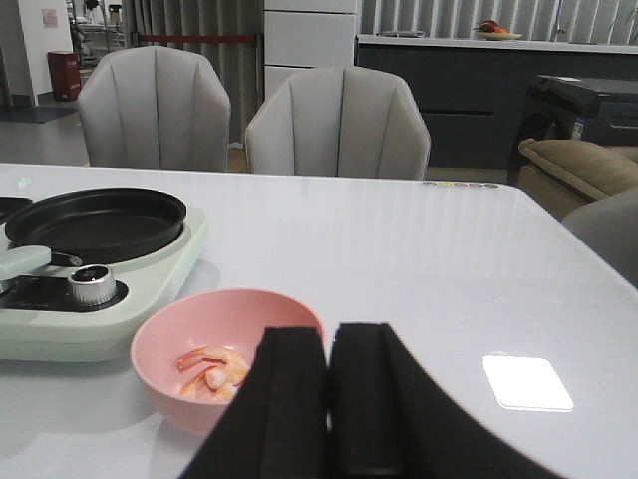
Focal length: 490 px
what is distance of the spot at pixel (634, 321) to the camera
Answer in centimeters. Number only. 49.4
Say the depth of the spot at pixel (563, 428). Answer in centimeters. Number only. 35.9
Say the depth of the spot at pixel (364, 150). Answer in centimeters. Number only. 134.4
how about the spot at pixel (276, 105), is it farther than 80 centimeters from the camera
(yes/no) yes
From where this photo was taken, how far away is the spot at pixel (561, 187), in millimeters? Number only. 1446
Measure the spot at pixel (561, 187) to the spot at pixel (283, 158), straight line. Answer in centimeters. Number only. 81.7
